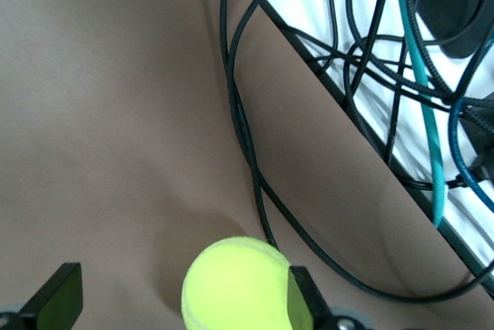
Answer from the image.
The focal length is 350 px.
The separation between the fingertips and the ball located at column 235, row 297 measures 3 cm.
